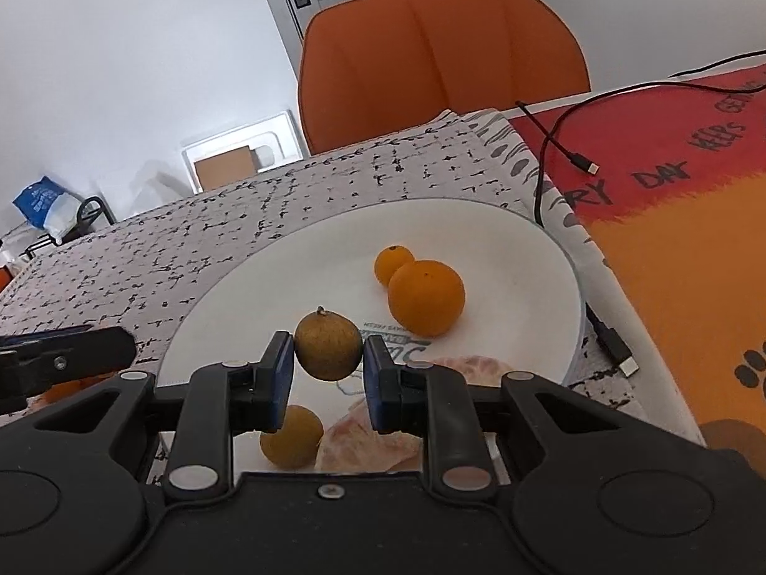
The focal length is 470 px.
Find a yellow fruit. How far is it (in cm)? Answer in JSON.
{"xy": [427, 294], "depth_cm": 21.8}
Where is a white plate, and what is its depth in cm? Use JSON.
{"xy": [524, 314], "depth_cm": 20.0}
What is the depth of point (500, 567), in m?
0.04
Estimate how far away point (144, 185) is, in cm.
190.4
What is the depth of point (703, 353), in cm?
16.2
